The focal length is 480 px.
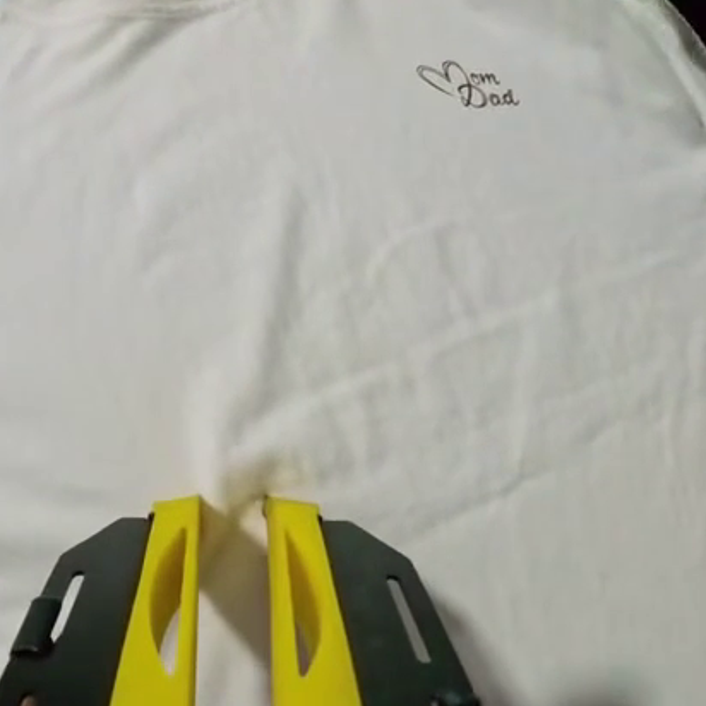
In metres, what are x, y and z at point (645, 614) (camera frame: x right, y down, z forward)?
(0.153, 0.112, 0.198)

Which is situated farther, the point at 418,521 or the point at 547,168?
the point at 547,168

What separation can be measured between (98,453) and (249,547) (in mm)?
74

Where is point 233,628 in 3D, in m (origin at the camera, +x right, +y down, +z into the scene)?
(-0.044, 0.106, 0.163)

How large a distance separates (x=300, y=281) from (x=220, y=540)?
11.6 centimetres

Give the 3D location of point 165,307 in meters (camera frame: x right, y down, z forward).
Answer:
(-0.079, -0.023, 0.202)

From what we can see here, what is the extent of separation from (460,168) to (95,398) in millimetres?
211

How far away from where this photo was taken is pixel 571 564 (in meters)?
0.20

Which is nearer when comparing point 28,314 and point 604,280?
point 28,314

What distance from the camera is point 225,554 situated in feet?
0.56

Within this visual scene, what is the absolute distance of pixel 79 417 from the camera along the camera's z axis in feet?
0.59

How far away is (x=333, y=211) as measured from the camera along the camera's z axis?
231 mm

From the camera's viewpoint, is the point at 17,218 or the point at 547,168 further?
the point at 547,168

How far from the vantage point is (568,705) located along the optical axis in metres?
0.18

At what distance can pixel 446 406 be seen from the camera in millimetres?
209

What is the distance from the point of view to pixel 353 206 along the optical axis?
0.766 feet

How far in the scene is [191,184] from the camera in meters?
0.23

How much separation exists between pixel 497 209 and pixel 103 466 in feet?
0.73

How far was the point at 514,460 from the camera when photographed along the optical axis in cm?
20.7

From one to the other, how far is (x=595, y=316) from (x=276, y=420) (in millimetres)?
169

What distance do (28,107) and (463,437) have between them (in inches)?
11.54
